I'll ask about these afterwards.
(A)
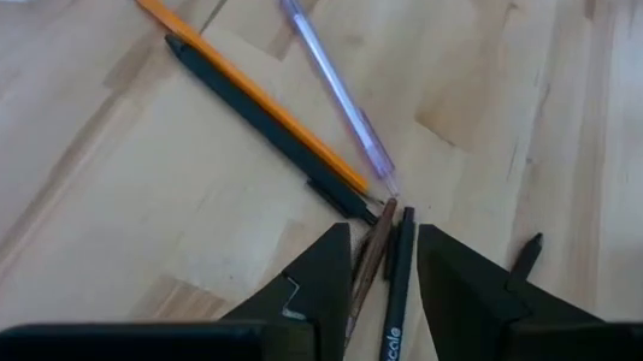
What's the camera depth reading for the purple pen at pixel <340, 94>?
235 mm from the camera.
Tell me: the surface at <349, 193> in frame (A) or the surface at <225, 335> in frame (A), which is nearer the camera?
The surface at <225, 335> in frame (A), by the look of it.
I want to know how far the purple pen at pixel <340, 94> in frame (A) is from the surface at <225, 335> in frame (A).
Around 211 mm, point to point.
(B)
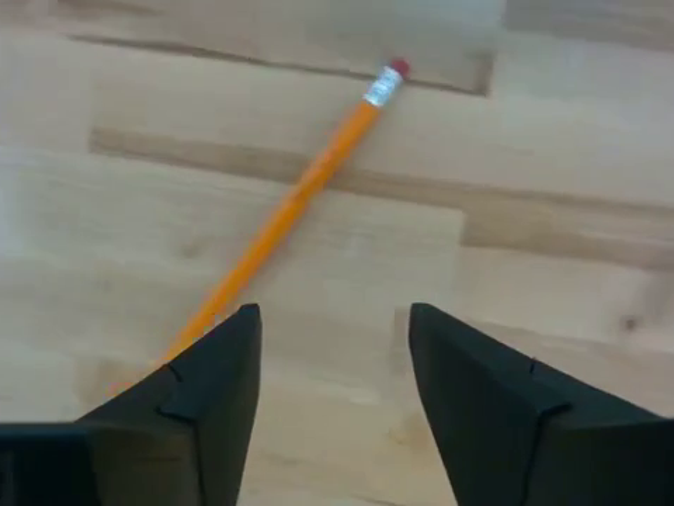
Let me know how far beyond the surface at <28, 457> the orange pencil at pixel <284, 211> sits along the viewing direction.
The orange pencil at pixel <284, 211> sits 153 mm further back.
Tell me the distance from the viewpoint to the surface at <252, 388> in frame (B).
About 89 mm.
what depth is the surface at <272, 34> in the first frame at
The camera is 243 mm from the surface at <272, 34> in the first frame.
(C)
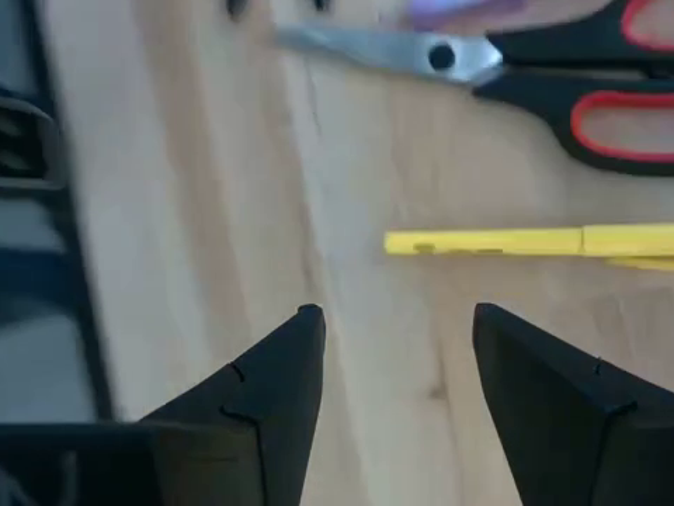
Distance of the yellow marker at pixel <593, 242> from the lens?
Depth: 153 mm.
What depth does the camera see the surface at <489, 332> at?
It's about 93 mm away.
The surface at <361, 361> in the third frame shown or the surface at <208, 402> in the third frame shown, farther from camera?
It would be the surface at <361, 361> in the third frame shown.
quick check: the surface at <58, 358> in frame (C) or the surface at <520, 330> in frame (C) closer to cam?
I'd say the surface at <520, 330> in frame (C).
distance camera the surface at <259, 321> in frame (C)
That's 219 mm.
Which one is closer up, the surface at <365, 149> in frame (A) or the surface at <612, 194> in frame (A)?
the surface at <365, 149> in frame (A)
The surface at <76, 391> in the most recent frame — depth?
245 mm, roughly.
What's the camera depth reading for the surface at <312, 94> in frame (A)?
It's roughly 240 mm from the lens.
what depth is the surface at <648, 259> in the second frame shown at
Approximately 186 mm.
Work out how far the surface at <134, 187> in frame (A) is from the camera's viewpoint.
Roughly 190 mm.
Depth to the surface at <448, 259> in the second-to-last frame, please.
Maybe 187 mm.
